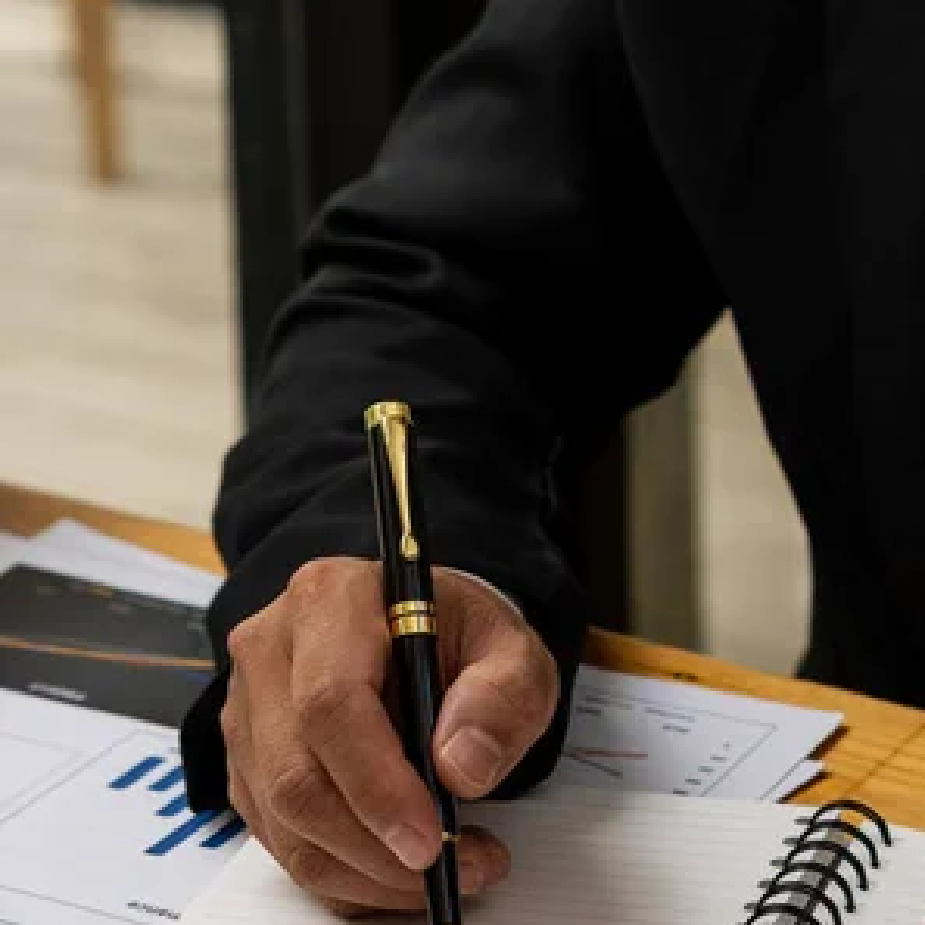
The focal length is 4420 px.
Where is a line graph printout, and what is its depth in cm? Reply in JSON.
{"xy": [686, 739], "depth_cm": 107.9}
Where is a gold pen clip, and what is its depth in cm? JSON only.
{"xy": [397, 465], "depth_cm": 102.9}
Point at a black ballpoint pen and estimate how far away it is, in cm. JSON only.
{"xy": [415, 652], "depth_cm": 99.7}
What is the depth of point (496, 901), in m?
0.982
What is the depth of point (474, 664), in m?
1.018
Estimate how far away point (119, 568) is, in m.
1.183
